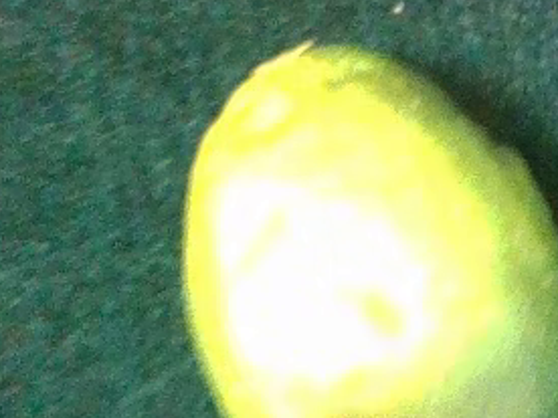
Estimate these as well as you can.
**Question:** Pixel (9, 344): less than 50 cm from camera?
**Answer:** yes

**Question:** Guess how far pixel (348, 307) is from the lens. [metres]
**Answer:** 0.183

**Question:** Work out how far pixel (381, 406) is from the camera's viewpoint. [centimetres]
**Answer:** 18.2

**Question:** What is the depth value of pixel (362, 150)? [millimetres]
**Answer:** 189

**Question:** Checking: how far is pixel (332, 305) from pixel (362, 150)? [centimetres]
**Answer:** 2.5

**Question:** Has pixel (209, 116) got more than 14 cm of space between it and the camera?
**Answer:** yes

